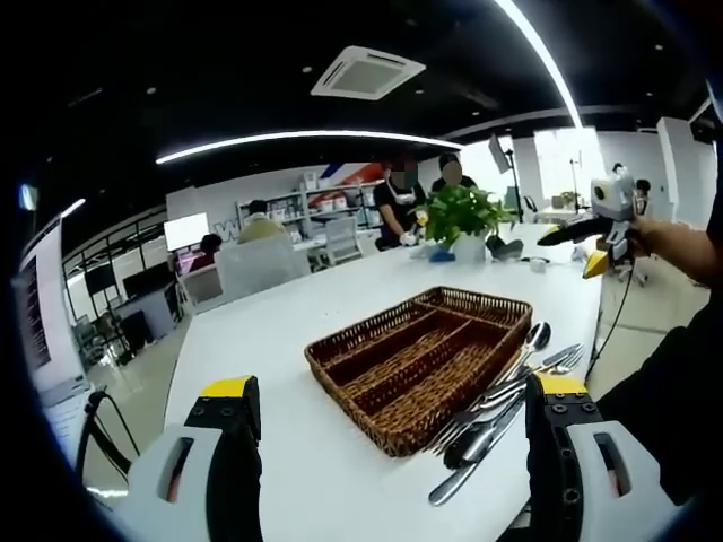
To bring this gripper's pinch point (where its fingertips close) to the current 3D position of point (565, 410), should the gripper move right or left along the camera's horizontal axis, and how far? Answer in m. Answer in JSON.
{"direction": "right", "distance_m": 0.069}

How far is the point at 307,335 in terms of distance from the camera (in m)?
0.520

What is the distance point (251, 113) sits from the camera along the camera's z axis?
217.3cm

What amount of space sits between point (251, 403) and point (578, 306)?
59.5 cm

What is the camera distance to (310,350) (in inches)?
14.98

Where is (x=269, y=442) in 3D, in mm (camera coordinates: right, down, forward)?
(-147, 214, 230)

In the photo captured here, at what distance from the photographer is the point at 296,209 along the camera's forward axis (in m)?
4.093

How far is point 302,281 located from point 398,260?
0.436m

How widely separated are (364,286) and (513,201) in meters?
1.848

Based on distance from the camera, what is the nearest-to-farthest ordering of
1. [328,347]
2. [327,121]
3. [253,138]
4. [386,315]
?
[328,347] < [386,315] < [253,138] < [327,121]

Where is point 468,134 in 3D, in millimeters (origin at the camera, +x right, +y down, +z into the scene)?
(1844, -3058, 4230)

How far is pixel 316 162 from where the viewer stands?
13.700 feet

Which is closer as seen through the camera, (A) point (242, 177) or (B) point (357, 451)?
(B) point (357, 451)

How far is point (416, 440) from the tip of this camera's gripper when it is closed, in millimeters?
156

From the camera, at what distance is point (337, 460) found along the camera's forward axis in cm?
21.0

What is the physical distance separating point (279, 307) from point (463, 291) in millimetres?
569

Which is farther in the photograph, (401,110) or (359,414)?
(401,110)

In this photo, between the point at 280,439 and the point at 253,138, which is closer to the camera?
the point at 280,439

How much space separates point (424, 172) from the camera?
5283 mm

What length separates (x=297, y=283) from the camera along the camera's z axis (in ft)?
3.207

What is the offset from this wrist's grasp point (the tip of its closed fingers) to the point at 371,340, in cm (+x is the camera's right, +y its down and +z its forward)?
(-1.9, 7.1, 32.6)

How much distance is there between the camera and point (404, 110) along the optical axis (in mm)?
3118

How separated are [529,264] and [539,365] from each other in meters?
0.516

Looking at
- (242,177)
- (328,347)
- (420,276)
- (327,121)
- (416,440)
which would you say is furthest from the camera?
(242,177)

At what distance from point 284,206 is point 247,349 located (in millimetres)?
4046

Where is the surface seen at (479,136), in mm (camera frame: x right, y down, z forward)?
(2044, -2972, 4086)

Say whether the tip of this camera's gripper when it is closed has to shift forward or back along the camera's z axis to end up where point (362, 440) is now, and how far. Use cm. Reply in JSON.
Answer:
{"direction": "forward", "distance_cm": 11.2}
